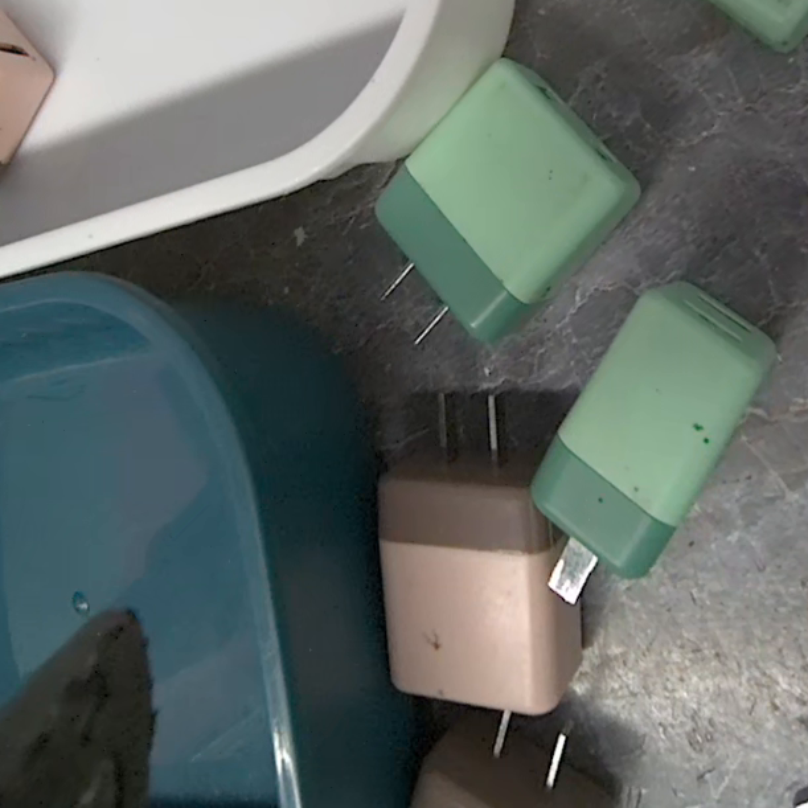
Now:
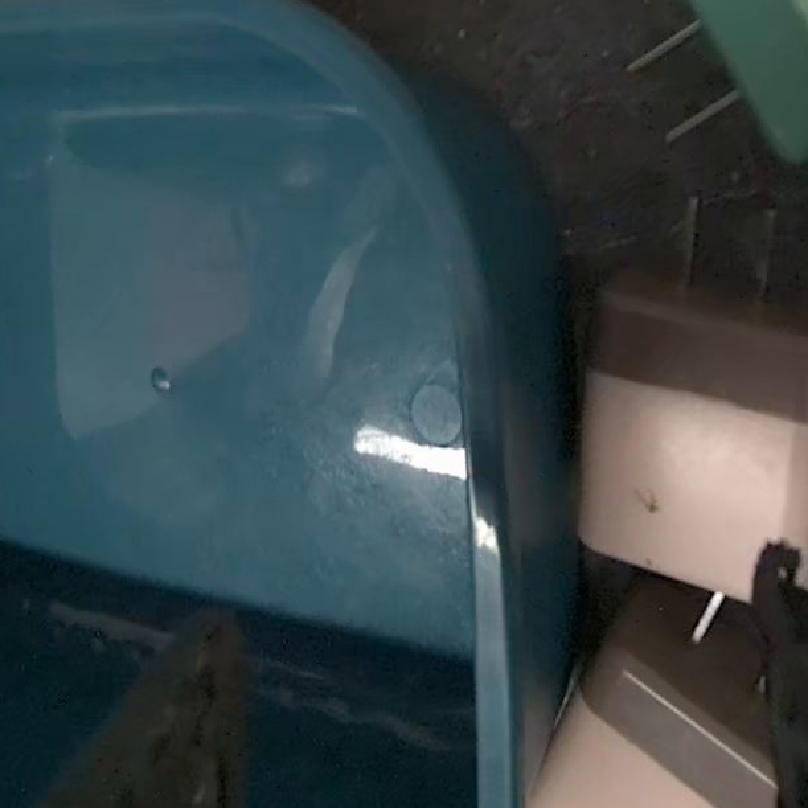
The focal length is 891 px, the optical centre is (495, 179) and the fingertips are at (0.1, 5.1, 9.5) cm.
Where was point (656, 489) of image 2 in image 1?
[437, 630]
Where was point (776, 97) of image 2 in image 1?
[467, 309]
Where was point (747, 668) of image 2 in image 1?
[539, 769]
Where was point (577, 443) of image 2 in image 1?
[383, 604]
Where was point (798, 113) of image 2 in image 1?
[482, 319]
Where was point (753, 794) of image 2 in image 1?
out of view
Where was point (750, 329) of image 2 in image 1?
[480, 489]
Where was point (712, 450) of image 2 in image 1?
[469, 589]
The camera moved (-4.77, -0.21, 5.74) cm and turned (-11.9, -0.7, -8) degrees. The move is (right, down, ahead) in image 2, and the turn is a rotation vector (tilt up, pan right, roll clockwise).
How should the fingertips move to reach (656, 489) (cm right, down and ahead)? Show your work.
In image 1: (437, 630)
Lens distortion: small
Without the rotation = (437, 630) rotated by (11.9, 0.7, 8) degrees = (407, 407)
Shift in x = 407 - 656 = -249 px
Pixels from centre = 407 - 495 = -88 px
Depth = (focal length × move right - pixels from centre × move ahead) / shift = (891 × (-4.77) - (-88) × 5.74) / (-249) = (-4250.07 - (-505.12)) / (-249) = -3744.95 / (-249) = 15.0 cm
Right of the camera ≈ 2.7 cm
Down from the camera ≈ 4.9 cm
From the fingertips = (right, down, depth) - fingertips = (2.7, 4.9, 15.0) - (0.1, 5.1, 9.5) = (2.6, -0.2, 5.5) cm
Between the fingers? no
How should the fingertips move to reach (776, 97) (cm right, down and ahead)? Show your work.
In image 1: (467, 309)
Lens distortion: small
Without the rotation = (467, 309) rotated by (11.9, 0.7, 8) degrees = (473, 119)
Shift in x = 473 - 776 = -303 px
Pixels from centre = 473 - 495 = -22 px
Depth = (focal length × move right - pixels from centre × move ahead) / shift = (891 × (-4.77) - (-22) × 5.74) / (-303) = (-4250.07 - (-126.28)) / (-303) = -4123.79 / (-303) = 13.6 cm
Right of the camera = (x - centre x) × depth / focal length = (776 - 495) × 13.6 / 891 = 4.3 cm
Down from the camera = (y - centre y) × depth / focal length = (97 - 179) × 13.6 / 891 = -1.3 cm
From the fingertips = (right, down, depth) - fingertips = (4.3, -1.3, 13.6) - (0.1, 5.1, 9.5) = (4.2, -6.4, 4.1) cm
Between the fingers? no
